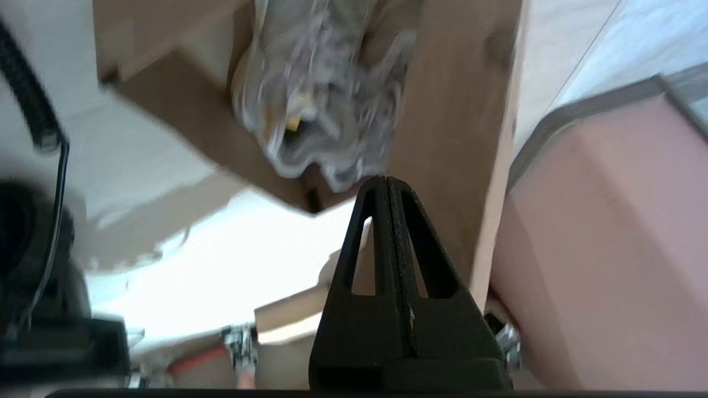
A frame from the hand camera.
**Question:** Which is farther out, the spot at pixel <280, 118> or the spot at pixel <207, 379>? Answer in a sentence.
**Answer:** The spot at pixel <207, 379> lies farther out.

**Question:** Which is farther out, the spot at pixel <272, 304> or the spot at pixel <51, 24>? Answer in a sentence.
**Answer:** The spot at pixel <272, 304> lies farther out.

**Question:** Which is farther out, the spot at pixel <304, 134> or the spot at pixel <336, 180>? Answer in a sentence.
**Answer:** The spot at pixel <336, 180> lies farther out.

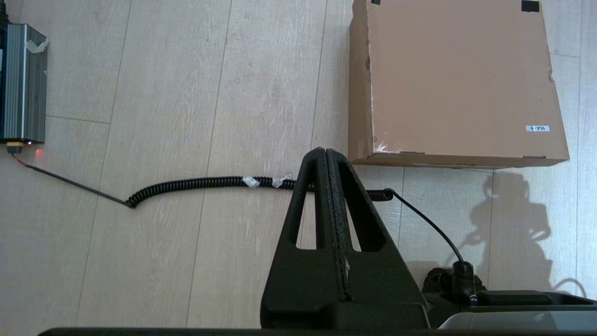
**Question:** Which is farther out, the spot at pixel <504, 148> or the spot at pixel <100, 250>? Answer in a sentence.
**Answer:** The spot at pixel <100, 250> lies farther out.

